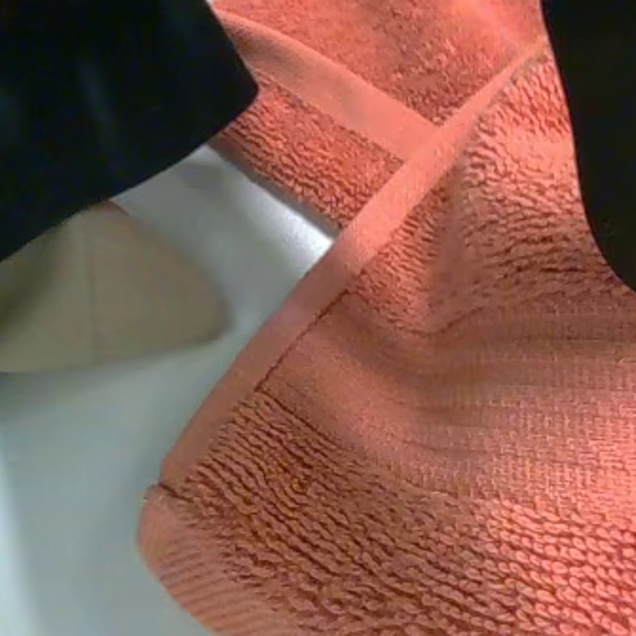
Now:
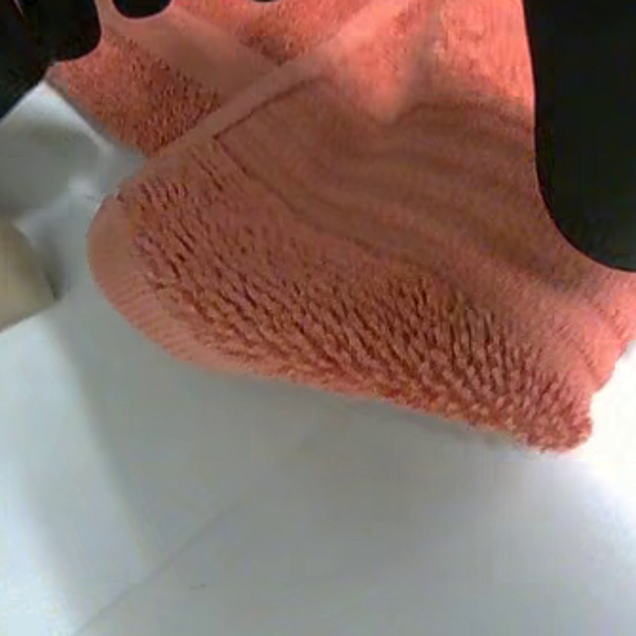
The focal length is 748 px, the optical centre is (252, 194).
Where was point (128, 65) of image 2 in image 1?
[306, 125]
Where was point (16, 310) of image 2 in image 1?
[186, 337]
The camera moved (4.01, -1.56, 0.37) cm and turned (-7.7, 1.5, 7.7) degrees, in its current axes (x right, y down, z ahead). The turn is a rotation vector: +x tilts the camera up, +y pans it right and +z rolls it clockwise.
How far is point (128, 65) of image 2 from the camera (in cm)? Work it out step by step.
Same point in image 1: (306, 125)
Lens distortion: small
Corrected for the turn = (306, 125) rotated by (7.7, -1.5, -7.7) degrees = (271, 17)
Shift in x = 271 - 128 = 143 px
Pixels from centre = 271 - 252 = 19 px
Depth = (focal length * move right - pixels from centre * move ahead) / shift = (748 * 4.01 - 19 * 0.37) / 143 = (2999.48 - 7.03) / 143 = 2992.45 / 143 = 20.9 cm
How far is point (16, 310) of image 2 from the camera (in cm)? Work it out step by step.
Same point in image 1: (186, 337)
Lens distortion: small
Corrected for the turn = (186, 337) rotated by (7.7, -1.5, -7.7) degrees = (180, 244)
Shift in x = 180 - 16 = 164 px
Pixels from centre = 180 - 252 = -72 px
Depth = (focal length * move right - pixels from centre * move ahead) / shift = (748 * 4.01 - (-72) * 0.37) / 164 = (2999.48 - (-26.64)) / 164 = 3026.12 / 164 = 18.5 cm
